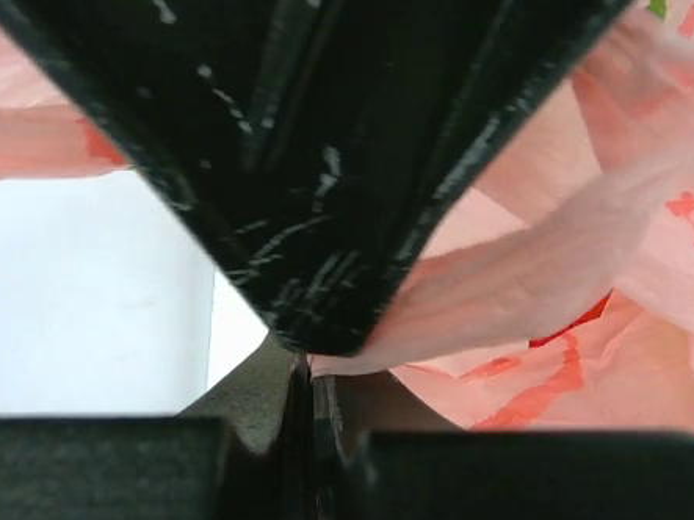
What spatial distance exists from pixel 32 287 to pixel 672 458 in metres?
0.530

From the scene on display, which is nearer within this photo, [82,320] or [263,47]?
[263,47]

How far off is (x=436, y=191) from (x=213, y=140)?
26 millimetres

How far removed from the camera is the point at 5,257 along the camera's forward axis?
470 millimetres

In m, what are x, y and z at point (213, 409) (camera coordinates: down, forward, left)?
(0.019, 0.080, 0.017)

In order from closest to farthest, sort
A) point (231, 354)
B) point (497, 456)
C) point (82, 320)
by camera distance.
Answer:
point (497, 456) < point (82, 320) < point (231, 354)

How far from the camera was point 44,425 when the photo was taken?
34mm

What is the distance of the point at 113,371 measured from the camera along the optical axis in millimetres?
551

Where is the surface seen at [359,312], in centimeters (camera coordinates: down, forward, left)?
(0.7, 8.7, -0.2)

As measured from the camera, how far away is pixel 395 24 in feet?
0.178

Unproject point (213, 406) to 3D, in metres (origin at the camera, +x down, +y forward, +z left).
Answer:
(0.019, 0.081, 0.018)

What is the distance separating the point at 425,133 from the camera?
65 millimetres

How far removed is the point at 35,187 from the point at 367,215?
481 millimetres

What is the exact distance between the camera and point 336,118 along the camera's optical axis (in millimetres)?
61

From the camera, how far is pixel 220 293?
584 millimetres

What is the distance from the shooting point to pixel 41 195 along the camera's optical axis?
482 millimetres

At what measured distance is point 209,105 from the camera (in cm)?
5.9

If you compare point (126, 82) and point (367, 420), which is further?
point (367, 420)

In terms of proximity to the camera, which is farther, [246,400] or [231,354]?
[231,354]

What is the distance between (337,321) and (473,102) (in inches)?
1.52

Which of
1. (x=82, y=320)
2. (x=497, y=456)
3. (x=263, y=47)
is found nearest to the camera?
(x=497, y=456)

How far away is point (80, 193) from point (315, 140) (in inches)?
19.57
